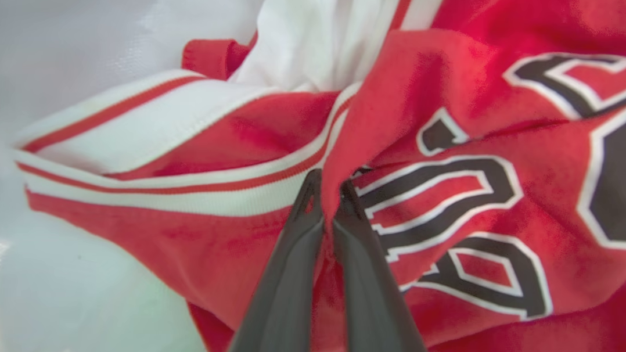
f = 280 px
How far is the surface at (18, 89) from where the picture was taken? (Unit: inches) 4.3 in or so.
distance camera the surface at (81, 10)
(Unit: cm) It's about 11.3 cm away.
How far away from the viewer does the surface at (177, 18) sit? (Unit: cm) Depth: 13.2 cm.
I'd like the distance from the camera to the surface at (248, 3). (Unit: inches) I'd estimate 5.5 in.
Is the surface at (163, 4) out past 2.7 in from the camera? yes
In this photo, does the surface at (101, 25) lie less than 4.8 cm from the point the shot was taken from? no
